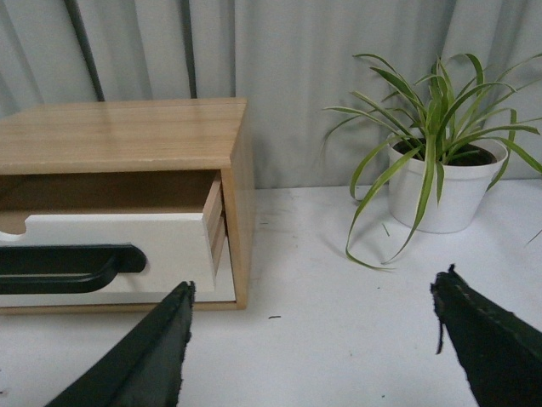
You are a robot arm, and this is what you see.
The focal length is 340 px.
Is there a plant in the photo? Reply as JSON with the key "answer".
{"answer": "yes"}
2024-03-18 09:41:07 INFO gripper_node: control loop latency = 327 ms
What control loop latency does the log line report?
The log line reports a control loop latency of 327 ms.
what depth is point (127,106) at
535mm
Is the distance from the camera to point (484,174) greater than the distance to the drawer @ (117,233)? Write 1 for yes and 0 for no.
1
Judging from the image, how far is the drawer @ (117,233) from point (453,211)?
494mm
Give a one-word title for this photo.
Tabletop
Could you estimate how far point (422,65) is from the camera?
597mm
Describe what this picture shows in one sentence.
A small wooden cabinet with a partly open white drawer sits on a white surface near a potted plant, with dark gripper fingers reaching in from the bottom edge.
